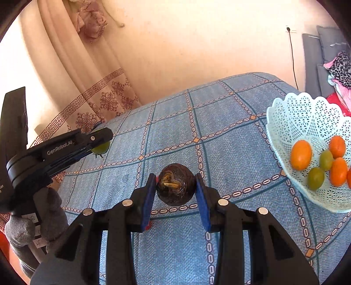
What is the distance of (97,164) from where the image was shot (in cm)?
33.7

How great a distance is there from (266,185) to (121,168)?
0.952 feet

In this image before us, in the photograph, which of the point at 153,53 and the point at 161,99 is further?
the point at 153,53

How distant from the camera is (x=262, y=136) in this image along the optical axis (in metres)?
0.20

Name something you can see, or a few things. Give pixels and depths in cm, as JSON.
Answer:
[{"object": "dark brown fruit", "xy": [176, 184], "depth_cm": 10.7}]

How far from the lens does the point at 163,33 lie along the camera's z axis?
74.0cm

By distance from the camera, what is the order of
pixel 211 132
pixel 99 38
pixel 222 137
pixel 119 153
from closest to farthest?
pixel 222 137, pixel 211 132, pixel 119 153, pixel 99 38

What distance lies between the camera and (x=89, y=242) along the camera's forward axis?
4.2 centimetres

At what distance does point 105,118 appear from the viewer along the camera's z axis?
2.349 ft

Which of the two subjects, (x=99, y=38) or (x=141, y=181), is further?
(x=99, y=38)

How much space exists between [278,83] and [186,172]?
0.39 metres

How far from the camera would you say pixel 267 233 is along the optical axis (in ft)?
0.15

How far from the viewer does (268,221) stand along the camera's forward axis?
53 millimetres

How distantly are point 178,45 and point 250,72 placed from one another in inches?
26.27

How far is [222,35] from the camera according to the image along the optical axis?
2.326ft

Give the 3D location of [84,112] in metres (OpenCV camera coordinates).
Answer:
(-0.454, -0.162, 0.561)

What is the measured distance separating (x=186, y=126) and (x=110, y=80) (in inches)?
36.69

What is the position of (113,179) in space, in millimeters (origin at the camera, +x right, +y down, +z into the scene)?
(-136, 80, 271)
